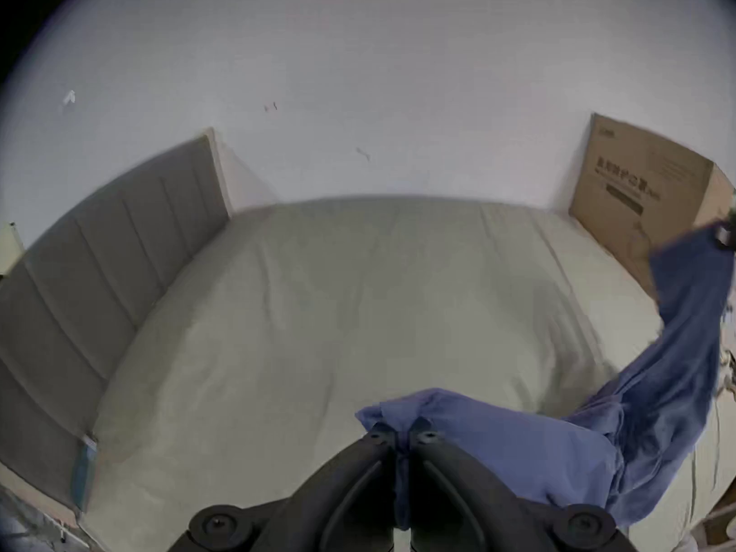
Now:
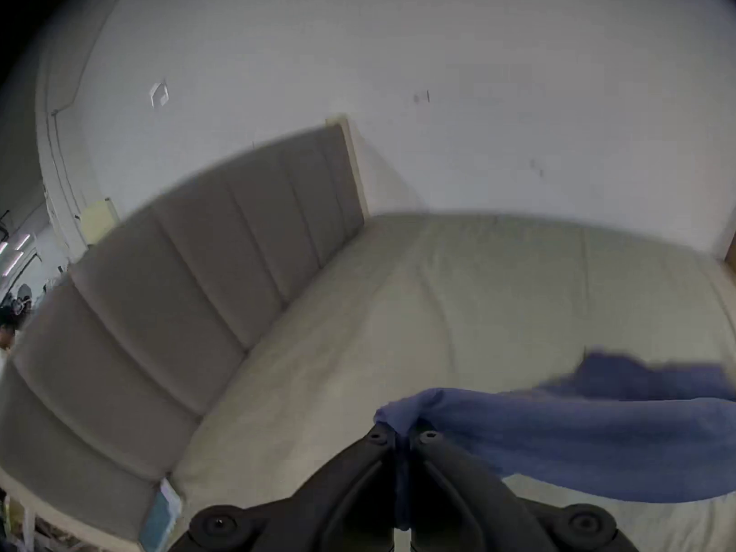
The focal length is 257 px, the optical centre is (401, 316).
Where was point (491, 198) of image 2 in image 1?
[330, 185]
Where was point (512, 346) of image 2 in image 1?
[316, 283]
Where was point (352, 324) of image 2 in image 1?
[209, 291]
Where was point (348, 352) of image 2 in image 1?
[204, 309]
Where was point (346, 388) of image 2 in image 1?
[201, 330]
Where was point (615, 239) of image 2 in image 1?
[440, 203]
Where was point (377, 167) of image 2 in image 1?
[238, 171]
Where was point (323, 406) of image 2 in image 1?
[186, 345]
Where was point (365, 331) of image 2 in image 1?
[217, 293]
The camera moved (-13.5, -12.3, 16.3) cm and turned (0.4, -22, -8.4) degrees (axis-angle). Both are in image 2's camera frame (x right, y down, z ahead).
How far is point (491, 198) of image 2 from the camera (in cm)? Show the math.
Match in image 1: (330, 185)
Lens distortion: too large to triangulate
Estimated depth ≈ 73.9 cm
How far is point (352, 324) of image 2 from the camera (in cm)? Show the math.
Match in image 1: (209, 291)
Lens distortion: too large to triangulate
Estimated depth ≈ 47.7 cm
